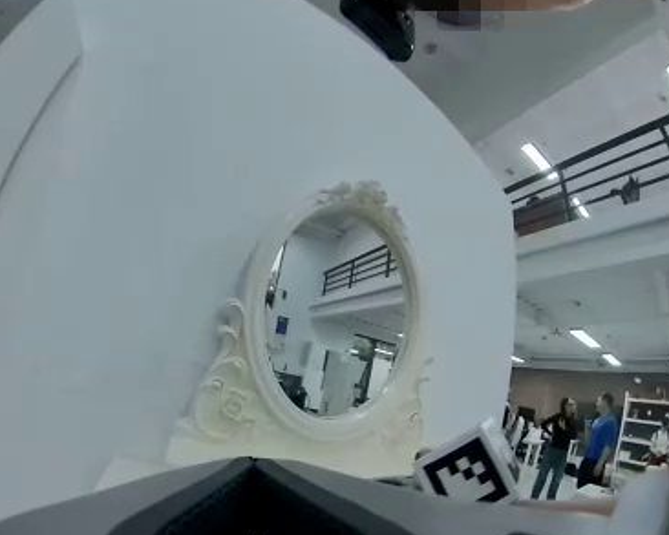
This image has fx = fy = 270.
Q: Which one's nearer, the surface at (19, 316) or the surface at (388, 435)? Return JSON.
A: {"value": "surface at (19, 316)"}
Q: Estimate how far from the lens the surface at (145, 314) is. Measure in cm. No need to be exact. Return JSON.
A: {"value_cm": 52}
Q: Tell me if the surface at (461, 121) is beyond 260 cm from the camera. Return JSON.
A: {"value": true}
Q: Taking depth into account, what's the distance between the surface at (233, 214) and the surface at (461, 121)? Measure in cm. No need to be exact. Return JSON.
A: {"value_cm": 505}
Q: Along the viewing direction, how far away is the surface at (233, 214)? Measure in cm. No need to be exact. Return JSON.
A: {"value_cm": 68}
Q: Range to the surface at (86, 388)? Measure in cm. No need to be exact. Return JSON.
A: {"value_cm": 41}
Q: How much distance separates the camera from the surface at (141, 141)? Measure in cm. No need to be exact. Return JSON.
A: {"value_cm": 61}
